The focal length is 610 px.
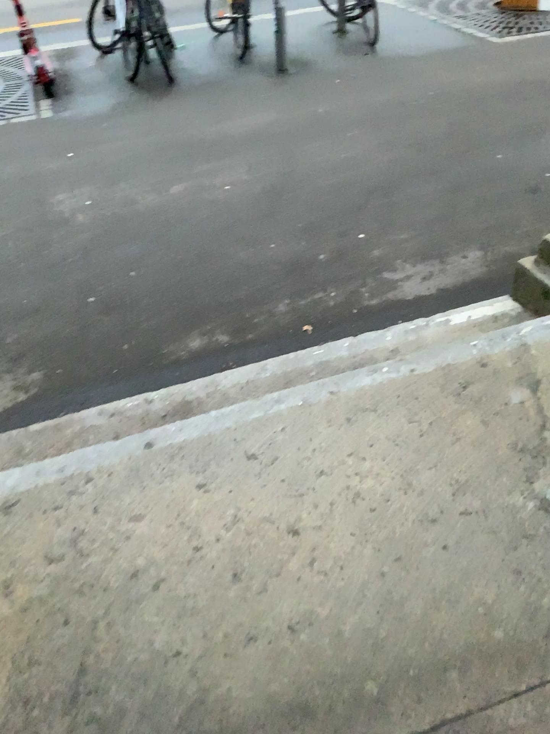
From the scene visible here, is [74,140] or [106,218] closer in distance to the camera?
[106,218]

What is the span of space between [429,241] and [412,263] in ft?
0.76

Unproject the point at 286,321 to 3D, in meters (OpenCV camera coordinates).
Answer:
(0.05, -0.15, 2.44)

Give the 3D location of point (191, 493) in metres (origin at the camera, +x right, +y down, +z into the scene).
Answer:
(-0.21, 0.35, 1.56)

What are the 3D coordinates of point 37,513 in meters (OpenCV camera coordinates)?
(-0.61, 0.40, 1.55)

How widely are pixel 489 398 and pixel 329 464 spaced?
1.69 ft

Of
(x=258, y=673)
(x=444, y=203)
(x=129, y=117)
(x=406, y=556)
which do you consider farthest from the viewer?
(x=129, y=117)

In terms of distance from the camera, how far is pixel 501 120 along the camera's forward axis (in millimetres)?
4027

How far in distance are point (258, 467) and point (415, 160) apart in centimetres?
264

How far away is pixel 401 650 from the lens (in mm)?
1216

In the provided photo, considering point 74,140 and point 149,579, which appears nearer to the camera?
point 149,579

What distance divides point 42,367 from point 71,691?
1.36m

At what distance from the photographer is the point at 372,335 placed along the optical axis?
2.28 meters

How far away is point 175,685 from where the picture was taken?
3.93 ft

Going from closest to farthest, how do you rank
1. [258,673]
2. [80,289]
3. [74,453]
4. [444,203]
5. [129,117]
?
1. [258,673]
2. [74,453]
3. [80,289]
4. [444,203]
5. [129,117]

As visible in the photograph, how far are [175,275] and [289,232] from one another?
2.09 feet

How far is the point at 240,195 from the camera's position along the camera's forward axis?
3.39 meters

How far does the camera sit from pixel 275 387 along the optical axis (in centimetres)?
206

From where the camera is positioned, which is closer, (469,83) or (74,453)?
(74,453)

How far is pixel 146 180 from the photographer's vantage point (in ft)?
12.0

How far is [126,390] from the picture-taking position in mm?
2150

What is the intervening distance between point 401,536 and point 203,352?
1137mm

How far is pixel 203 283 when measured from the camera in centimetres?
270
